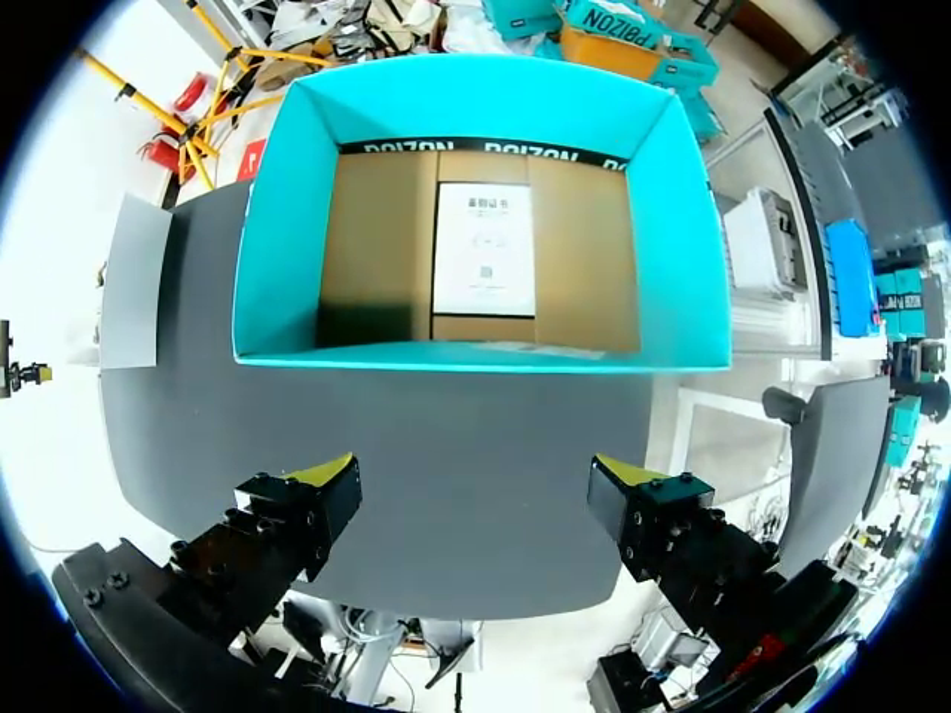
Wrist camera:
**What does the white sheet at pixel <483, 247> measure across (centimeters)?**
12 cm.

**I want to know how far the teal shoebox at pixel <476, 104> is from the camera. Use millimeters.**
259 mm.

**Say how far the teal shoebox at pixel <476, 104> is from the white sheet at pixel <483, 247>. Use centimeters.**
17 cm.

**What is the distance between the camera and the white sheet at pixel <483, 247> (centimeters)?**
35 cm.

